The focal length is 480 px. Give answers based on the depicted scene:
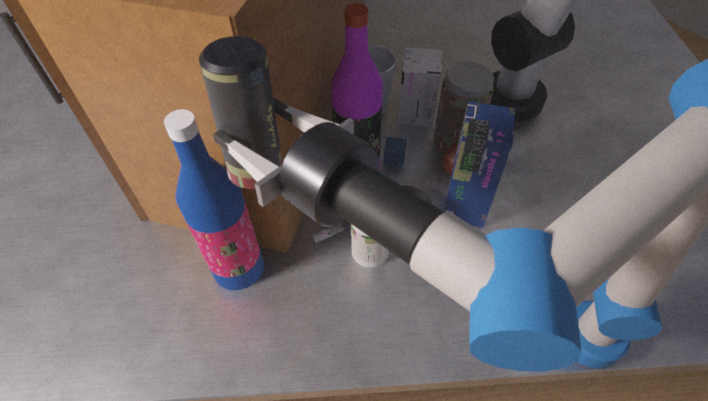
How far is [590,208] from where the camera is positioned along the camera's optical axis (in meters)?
0.308

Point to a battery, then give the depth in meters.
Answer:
(327, 232), 0.749 meters

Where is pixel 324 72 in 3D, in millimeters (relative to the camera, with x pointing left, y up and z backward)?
(45, 195, -735)

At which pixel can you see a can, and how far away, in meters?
[241, 100], 0.382 meters

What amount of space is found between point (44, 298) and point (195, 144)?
39.8cm

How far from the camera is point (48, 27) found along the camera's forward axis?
0.501 meters

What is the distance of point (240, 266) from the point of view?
661mm

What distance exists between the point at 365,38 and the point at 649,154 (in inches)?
15.86

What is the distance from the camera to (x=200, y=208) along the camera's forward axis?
55.3cm

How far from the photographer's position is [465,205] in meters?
0.734

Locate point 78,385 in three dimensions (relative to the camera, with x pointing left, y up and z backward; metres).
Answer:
(0.357, -0.240, -0.624)

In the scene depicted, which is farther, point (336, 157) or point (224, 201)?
point (224, 201)

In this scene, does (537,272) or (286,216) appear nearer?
(537,272)

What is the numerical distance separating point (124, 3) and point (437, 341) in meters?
0.537

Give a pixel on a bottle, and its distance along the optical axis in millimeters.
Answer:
[358, 81], 665 millimeters

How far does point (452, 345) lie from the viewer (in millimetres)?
651

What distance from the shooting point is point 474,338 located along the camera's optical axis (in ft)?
0.934

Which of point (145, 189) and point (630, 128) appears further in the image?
point (630, 128)

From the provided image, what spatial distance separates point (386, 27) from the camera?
1.108 meters

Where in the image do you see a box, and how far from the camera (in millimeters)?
(419, 86), 837 millimeters

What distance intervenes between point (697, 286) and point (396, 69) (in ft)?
2.141
